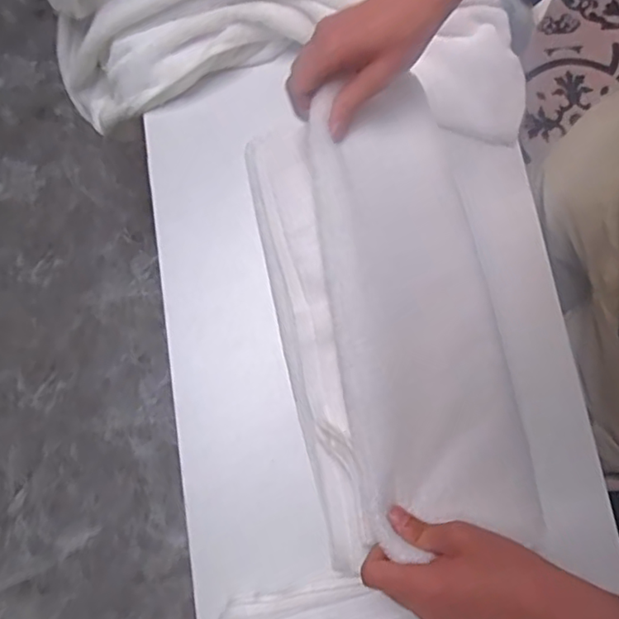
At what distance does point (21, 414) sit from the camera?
133.1 centimetres

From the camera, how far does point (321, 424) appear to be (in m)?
0.503

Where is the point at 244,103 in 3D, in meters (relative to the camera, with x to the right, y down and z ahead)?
(-0.073, -0.230, 0.657)

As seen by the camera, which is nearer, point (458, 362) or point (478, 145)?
point (458, 362)

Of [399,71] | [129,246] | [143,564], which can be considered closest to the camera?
[399,71]

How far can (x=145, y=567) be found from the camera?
1.247 metres

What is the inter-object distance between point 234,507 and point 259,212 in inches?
11.39

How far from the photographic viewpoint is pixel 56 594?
1.234 meters

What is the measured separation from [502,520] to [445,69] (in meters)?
0.470

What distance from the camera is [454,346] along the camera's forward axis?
18.76 inches

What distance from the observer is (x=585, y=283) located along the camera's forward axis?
581mm

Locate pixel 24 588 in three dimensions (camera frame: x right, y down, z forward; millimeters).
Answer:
(-604, 591, 1246)

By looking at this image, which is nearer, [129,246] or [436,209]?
[436,209]

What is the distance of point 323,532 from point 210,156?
0.405m

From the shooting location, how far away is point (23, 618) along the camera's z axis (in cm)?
123.6

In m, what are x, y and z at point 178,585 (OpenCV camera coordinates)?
(-0.279, 0.586, 1.248)

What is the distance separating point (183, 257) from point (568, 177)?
0.389 meters

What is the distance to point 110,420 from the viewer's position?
1314 millimetres

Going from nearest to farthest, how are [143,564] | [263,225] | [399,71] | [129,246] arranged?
1. [399,71]
2. [263,225]
3. [143,564]
4. [129,246]

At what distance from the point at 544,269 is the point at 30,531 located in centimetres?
119.2

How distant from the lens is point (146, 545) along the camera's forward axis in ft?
4.137

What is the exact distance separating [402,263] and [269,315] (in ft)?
0.609

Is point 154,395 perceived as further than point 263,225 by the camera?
Yes
